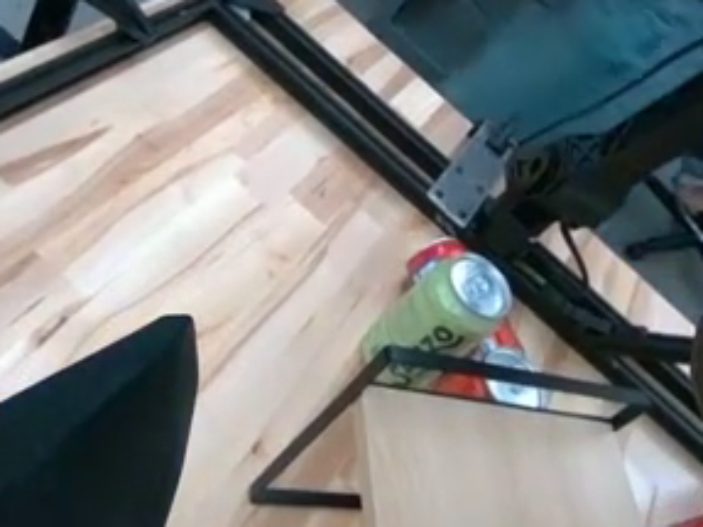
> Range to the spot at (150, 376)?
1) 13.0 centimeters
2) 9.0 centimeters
2
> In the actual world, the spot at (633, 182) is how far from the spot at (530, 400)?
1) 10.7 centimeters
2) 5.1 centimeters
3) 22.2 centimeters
3
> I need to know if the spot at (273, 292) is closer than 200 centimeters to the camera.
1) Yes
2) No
1
